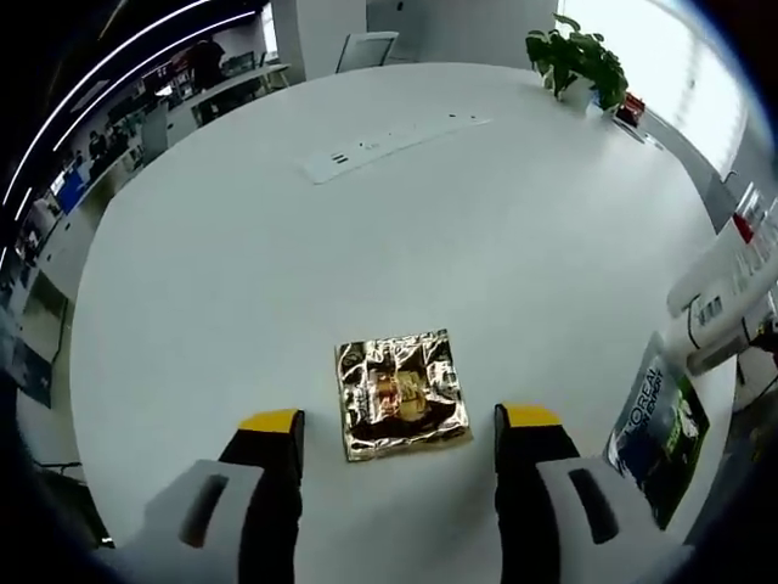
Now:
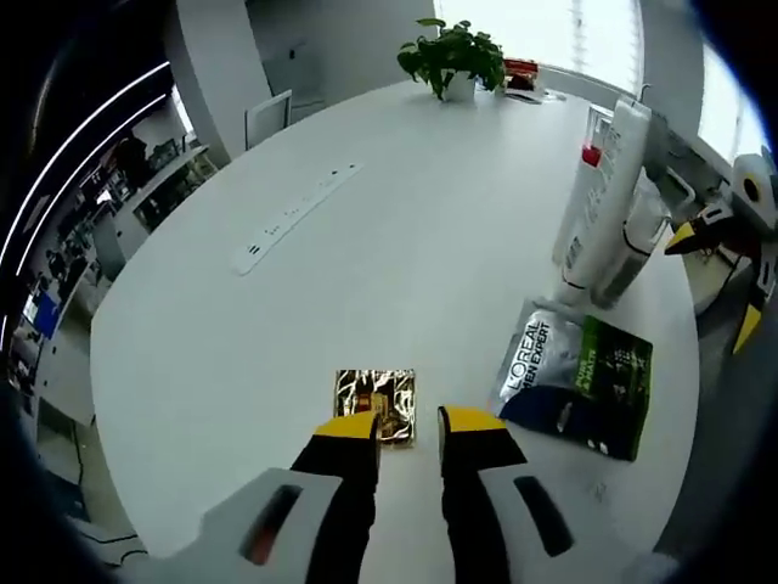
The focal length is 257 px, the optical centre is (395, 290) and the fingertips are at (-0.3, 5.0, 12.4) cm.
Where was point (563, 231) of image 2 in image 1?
[686, 281]
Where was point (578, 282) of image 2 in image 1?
[699, 341]
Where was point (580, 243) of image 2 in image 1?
[721, 305]
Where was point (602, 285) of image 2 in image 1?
[705, 353]
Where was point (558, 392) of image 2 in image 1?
[655, 448]
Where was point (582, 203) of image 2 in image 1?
[731, 268]
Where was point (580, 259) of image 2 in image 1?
[715, 321]
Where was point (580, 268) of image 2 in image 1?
[711, 329]
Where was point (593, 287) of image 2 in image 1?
[699, 352]
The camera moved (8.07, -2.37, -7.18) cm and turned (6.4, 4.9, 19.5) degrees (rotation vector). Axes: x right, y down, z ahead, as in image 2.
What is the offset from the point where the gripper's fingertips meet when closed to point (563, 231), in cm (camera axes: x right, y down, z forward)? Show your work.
Match in image 1: (686, 281)
Lens distortion: too large to triangulate
Depth ≈ 21.6 cm
Right of the camera ≈ 17.1 cm
Down from the camera ≈ -6.0 cm
From the fingertips = (right, down, depth) − fingertips = (17.1, -6.0, 21.6) − (-0.3, 5.0, 12.4) = (17.4, -11.0, 9.2) cm
Would the fingertips close on that exact spot? no
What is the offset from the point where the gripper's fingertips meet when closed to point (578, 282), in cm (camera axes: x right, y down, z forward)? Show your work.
Match in image 1: (699, 341)
Lens distortion: too large to triangulate
Depth ≈ 17.5 cm
Right of the camera ≈ 15.3 cm
Down from the camera ≈ -0.7 cm
From the fingertips = (right, down, depth) − fingertips = (15.3, -0.7, 17.5) − (-0.3, 5.0, 12.4) = (15.6, -5.7, 5.1) cm
Would the fingertips close on that exact spot? no
